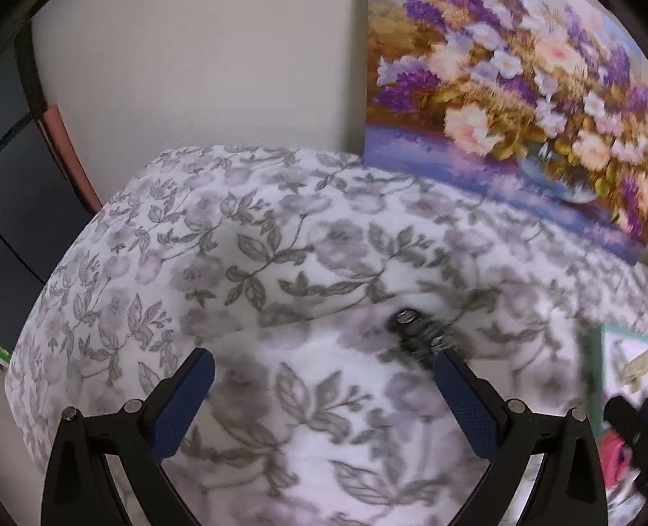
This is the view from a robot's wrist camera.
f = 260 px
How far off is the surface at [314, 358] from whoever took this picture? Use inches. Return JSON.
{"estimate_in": 8.4}
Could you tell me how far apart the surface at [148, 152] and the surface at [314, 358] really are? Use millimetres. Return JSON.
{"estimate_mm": 748}
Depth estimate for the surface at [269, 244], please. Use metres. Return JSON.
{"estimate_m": 0.297}
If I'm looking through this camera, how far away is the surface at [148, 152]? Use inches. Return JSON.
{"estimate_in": 23.2}
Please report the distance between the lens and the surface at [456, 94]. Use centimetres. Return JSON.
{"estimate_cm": 26.0}
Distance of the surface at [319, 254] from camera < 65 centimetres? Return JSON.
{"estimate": true}
